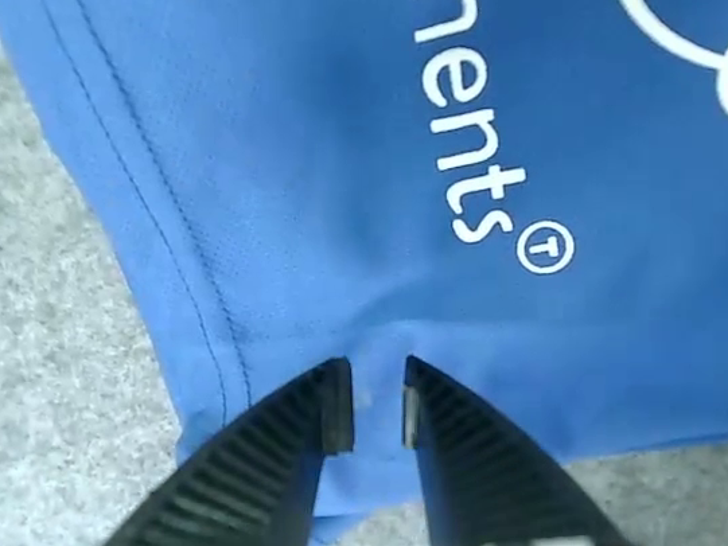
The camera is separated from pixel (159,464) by 16.5 cm.
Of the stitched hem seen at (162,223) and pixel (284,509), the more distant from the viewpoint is the stitched hem seen at (162,223).
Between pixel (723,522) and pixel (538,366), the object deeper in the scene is pixel (723,522).
